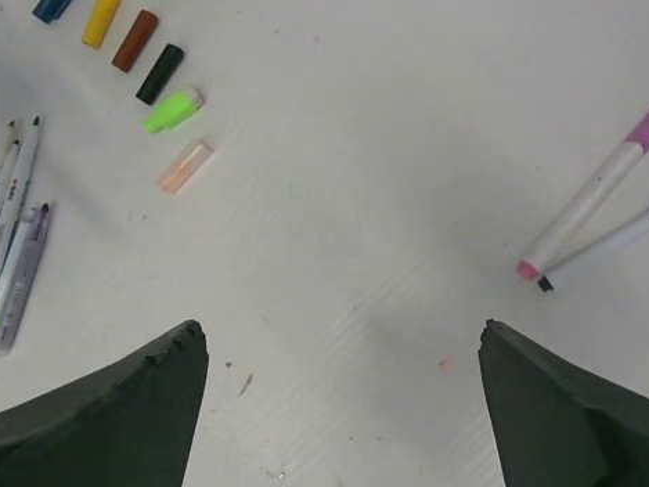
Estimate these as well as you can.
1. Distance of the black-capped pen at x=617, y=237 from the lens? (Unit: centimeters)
Approximately 28.4 cm.
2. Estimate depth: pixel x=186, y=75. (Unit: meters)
0.359 m.
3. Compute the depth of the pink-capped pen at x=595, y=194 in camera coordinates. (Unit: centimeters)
The pink-capped pen at x=595, y=194 sits about 29.0 cm away.
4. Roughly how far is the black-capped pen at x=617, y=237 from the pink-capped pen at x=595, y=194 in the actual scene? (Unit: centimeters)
2.6 cm
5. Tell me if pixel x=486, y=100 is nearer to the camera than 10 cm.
no
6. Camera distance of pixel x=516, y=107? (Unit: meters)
Maybe 0.308 m.
